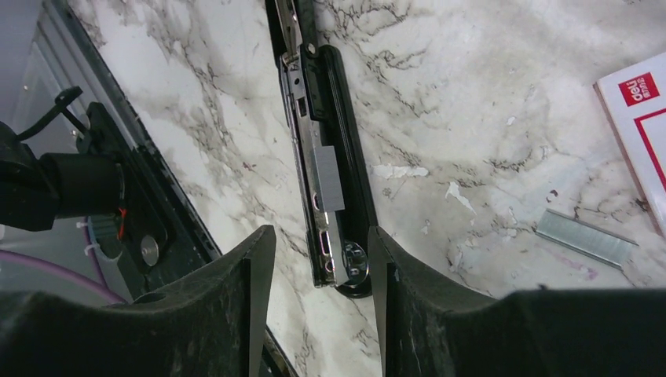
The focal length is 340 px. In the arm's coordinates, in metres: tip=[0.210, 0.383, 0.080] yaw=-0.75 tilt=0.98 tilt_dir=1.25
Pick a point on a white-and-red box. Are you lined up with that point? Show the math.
White-and-red box: at (630, 89)
Going straight down, the gripper lands at: (384, 219)
Gap right in the image ≈ 0.111 m
Gap up in the image ≈ 0.057 m
Image right, in the arm's axes = (cos(yaw), sin(yaw)) = (cos(-0.75), sin(-0.75)) = (0.732, -0.682)
Image up, in the arm's axes = (-sin(yaw), cos(yaw)) = (0.682, 0.732)
Move = gap right × image right + gap up × image up = 0.111 × (0.732, -0.682) + 0.057 × (0.682, 0.732) = (0.120, -0.034) m
Target = tip + move = (0.210, 0.383) + (0.120, -0.034) = (0.330, 0.349) m
Length of the move = √(0.120² + (-0.034)²) = 0.125 m
Lined up (within 0.02 m)? 0.125 ≥ 0.02, so no
